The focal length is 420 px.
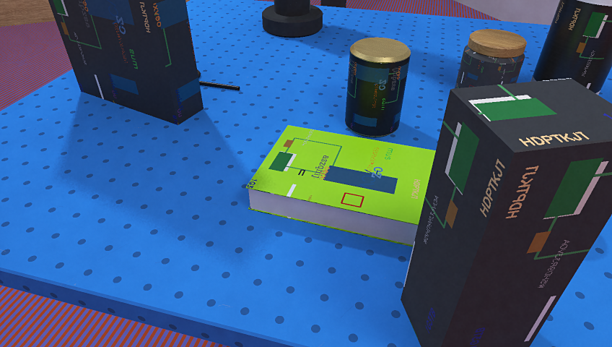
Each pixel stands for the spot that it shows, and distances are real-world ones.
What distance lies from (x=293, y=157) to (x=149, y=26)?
0.235 metres

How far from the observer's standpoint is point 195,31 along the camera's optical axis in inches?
34.17

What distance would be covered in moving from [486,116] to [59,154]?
0.504 metres

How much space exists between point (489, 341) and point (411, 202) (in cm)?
14.7

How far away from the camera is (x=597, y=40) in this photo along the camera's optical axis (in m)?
0.519

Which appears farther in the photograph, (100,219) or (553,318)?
(100,219)

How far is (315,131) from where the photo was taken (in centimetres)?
50.7

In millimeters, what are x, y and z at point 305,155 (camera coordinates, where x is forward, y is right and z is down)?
(467, 0, -21)

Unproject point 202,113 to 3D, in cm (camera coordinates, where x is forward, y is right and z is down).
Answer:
(60.1, -14.9, -8.7)

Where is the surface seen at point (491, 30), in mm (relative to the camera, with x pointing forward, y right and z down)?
(583, 259, -199)

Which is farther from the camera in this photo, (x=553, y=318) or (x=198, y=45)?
(x=198, y=45)

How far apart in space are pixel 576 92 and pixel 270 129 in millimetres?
392

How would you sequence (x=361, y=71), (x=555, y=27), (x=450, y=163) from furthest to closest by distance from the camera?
(x=555, y=27) → (x=361, y=71) → (x=450, y=163)

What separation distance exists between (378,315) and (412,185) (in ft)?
0.469

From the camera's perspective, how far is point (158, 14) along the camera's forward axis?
19.16 inches

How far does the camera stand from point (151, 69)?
0.537 metres

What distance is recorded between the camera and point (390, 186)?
0.425 m

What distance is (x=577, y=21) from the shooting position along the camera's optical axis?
52.0cm

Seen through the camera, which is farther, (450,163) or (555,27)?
(555,27)

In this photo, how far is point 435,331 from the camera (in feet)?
0.950

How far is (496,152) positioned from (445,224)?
0.237 ft

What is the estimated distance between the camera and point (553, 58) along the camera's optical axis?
56.1 cm

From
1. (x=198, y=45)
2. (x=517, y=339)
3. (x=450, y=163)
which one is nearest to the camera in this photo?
(x=450, y=163)
